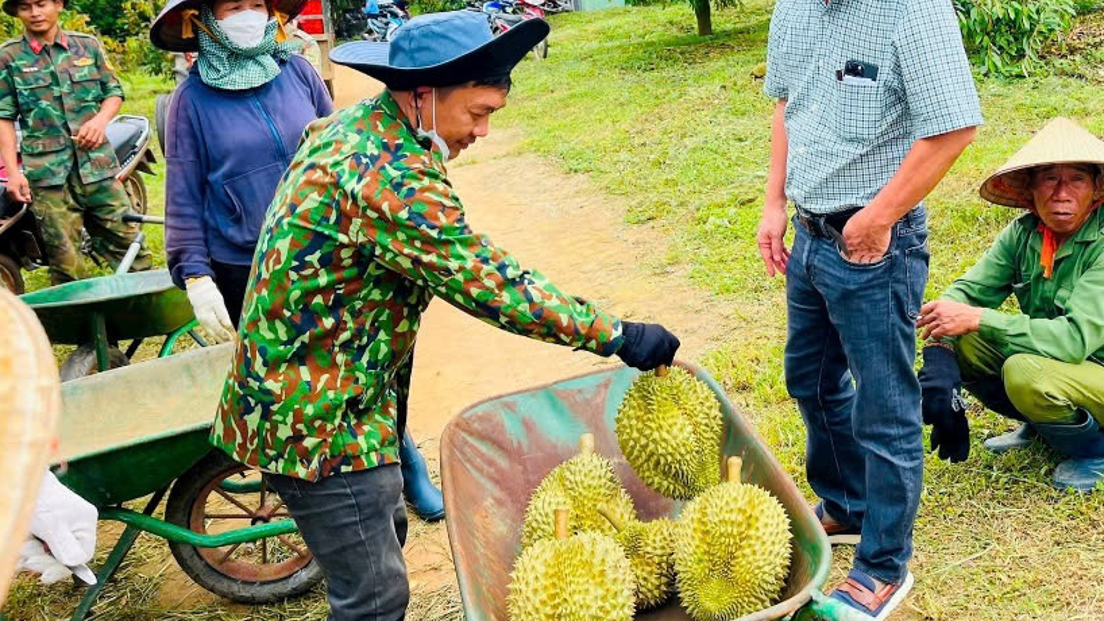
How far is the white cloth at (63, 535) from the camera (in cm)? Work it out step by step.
Edge pixels: (50, 470), (50, 584)
Physical span ≈ 34.4 cm
Span in pixels = 584 - 470 = 114 px
Focal length ≈ 980 px
Depth = focal length · physical span / span in pixels = 980 · 34.4 / 114 = 295.7 cm
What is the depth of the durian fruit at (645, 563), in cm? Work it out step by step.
Edge pixels: (605, 505), (647, 610)
Physical span ≈ 30.4 cm
Span in pixels = √((647 - 605)² + (610 - 505)²) = 113 px
Depth = focal length · physical span / span in pixels = 980 · 30.4 / 113 = 263.6 cm
